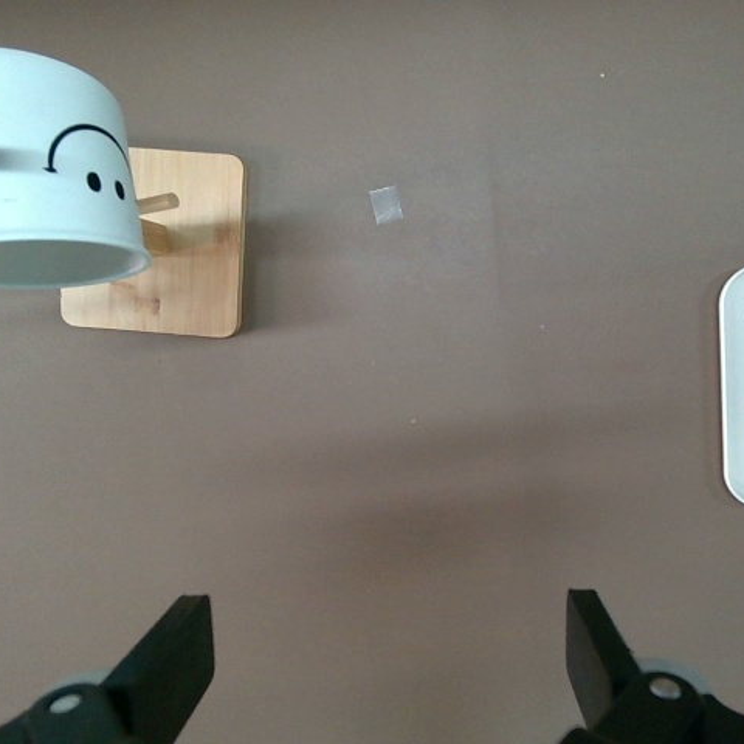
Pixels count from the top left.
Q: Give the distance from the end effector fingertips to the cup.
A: 0.237 metres.
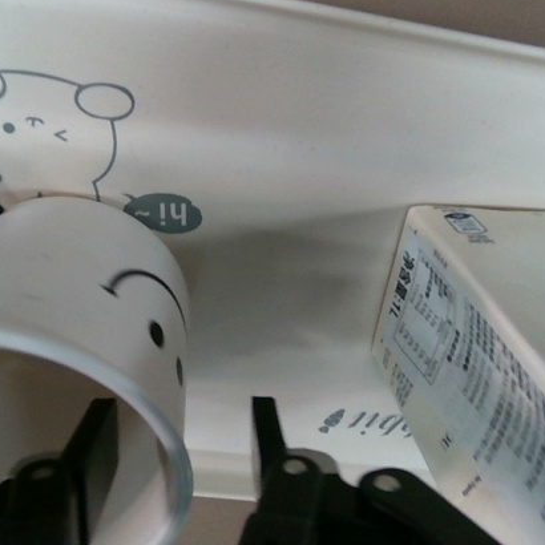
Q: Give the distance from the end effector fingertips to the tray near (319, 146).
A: 0.103 metres.
